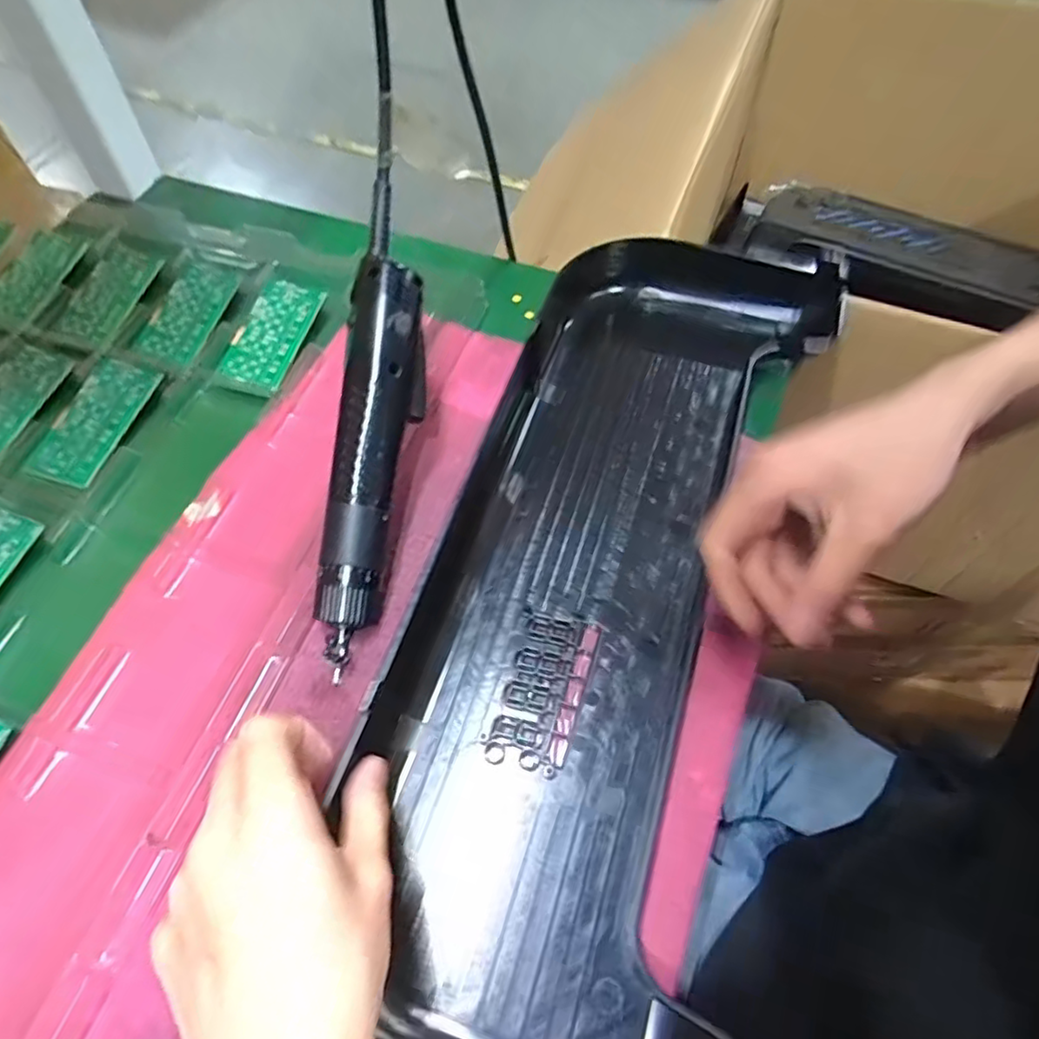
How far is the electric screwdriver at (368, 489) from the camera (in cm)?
35.3
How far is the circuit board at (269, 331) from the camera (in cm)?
46.1
